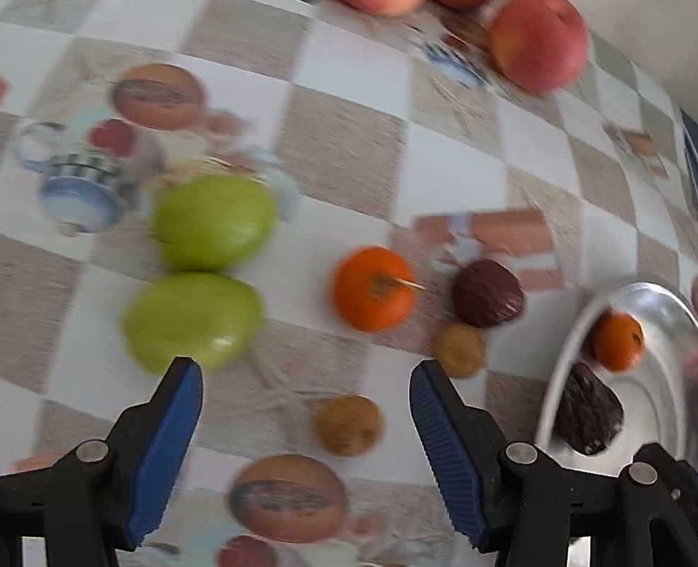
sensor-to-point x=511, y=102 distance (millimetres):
265
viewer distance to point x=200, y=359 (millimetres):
140
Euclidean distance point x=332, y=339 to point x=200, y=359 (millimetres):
64
